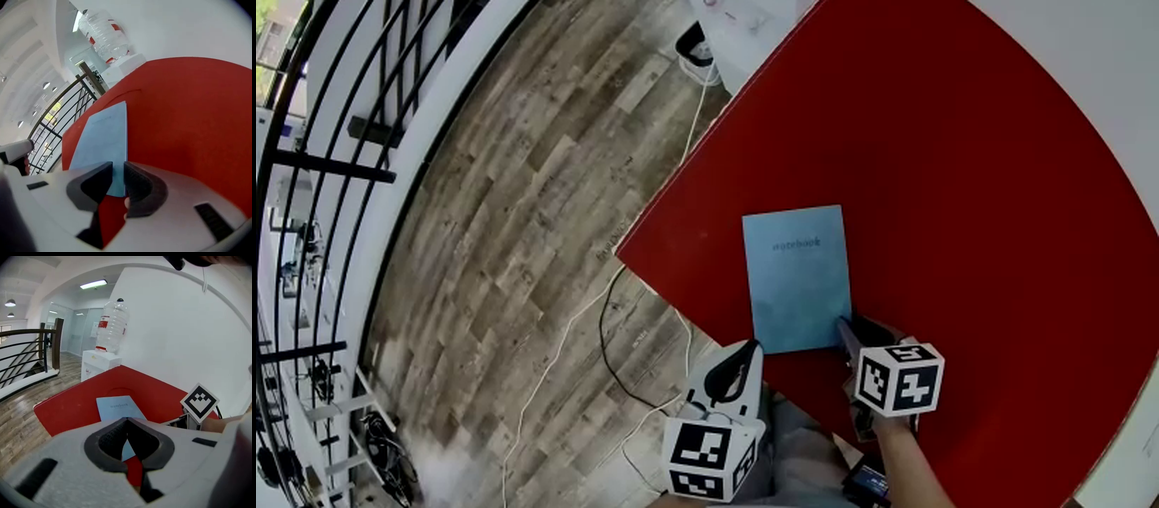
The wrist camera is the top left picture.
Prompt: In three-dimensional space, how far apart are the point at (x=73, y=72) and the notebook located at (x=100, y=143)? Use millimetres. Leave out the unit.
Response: 4547

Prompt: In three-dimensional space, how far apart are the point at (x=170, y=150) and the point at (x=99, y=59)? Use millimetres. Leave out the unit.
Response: 5236

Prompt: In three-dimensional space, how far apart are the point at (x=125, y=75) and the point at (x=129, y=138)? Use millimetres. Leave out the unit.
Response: 453

